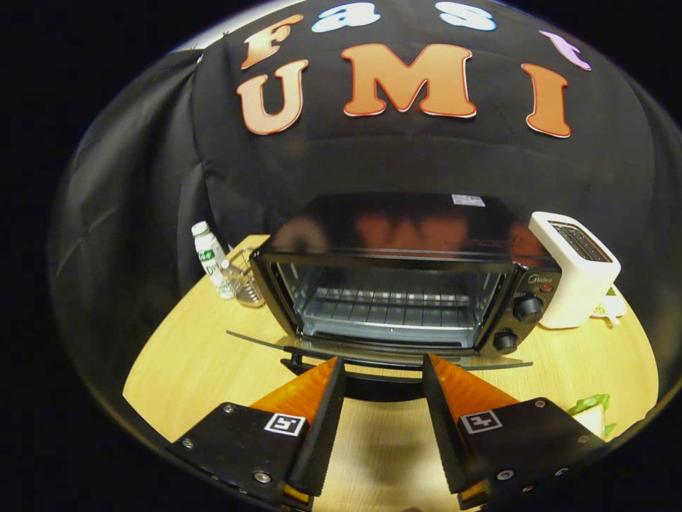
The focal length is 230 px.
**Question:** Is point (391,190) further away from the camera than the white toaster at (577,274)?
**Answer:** yes

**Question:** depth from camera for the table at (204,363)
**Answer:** 12.7 in

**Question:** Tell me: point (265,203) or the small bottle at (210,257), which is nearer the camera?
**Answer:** the small bottle at (210,257)

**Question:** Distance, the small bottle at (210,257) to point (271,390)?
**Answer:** 11.8 in

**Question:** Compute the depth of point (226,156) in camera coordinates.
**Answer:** 29.9 in

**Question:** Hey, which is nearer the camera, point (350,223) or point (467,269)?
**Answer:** point (467,269)

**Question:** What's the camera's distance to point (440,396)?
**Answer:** 3.3 in

